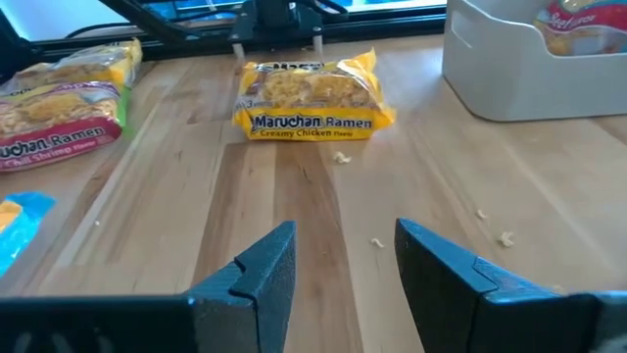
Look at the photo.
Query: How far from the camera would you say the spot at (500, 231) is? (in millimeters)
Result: 187 millimeters
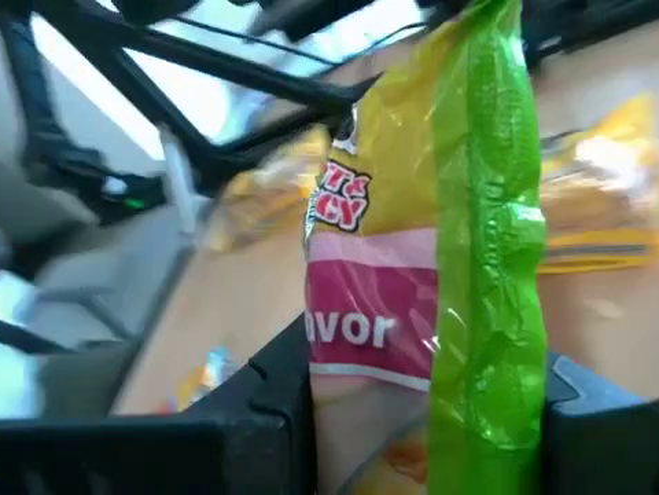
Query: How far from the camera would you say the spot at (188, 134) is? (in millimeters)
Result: 552 millimeters
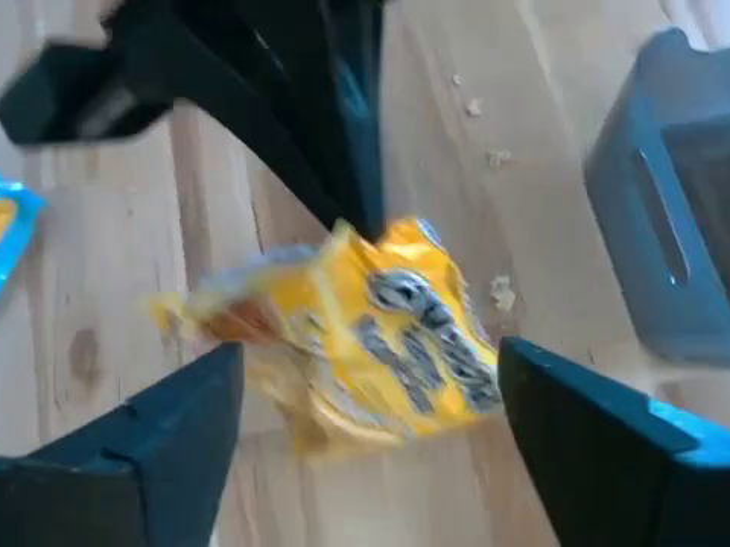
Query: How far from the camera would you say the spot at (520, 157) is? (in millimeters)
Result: 278 millimeters
